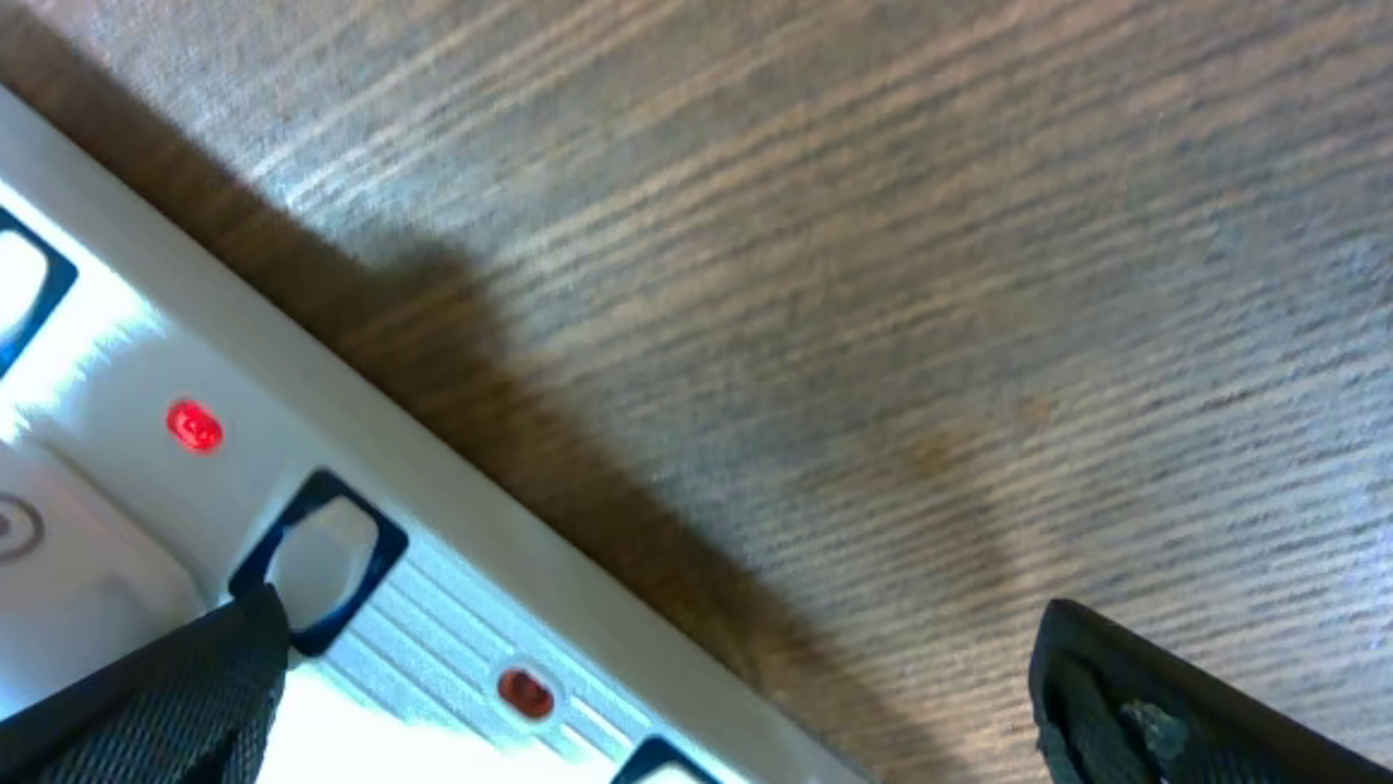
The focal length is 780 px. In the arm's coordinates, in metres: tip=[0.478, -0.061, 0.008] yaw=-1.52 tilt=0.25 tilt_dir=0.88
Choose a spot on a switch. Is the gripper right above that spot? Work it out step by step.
Switch: at (320, 555)
Spot straight below the gripper: (682, 559)
Error right in the picture ≈ -0.042 m
Error up in the picture ≈ 0.008 m
Picture right, in the arm's axes = (cos(yaw), sin(yaw)) = (cos(-1.52), sin(-1.52)) = (0.051, -0.999)
Picture up, in the arm's axes = (-sin(yaw), cos(yaw)) = (0.999, 0.051)
Move = error right × picture right + error up × picture up = -0.042 × (0.051, -0.999) + 0.008 × (0.999, 0.051) = (0.006, 0.042) m
Goal = tip + move = (0.478, -0.061) + (0.006, 0.042) = (0.484, -0.019) m
Length of the move = √(0.006² + 0.042²) = 0.042 m
Lined up (within 0.02 m)? 0.042 ≥ 0.02, so no
